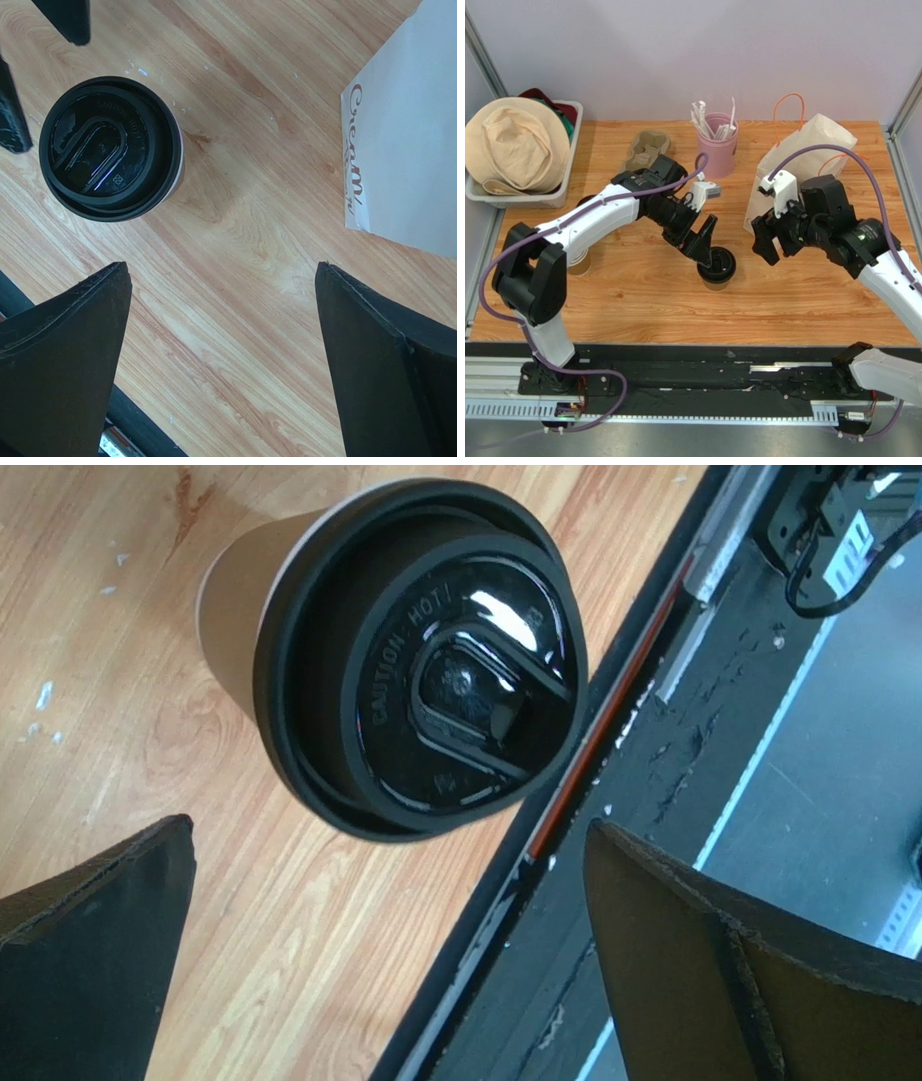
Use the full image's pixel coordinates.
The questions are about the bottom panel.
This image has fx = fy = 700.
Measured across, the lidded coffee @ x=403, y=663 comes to 0.080 m.
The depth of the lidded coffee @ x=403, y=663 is 0.149 m.
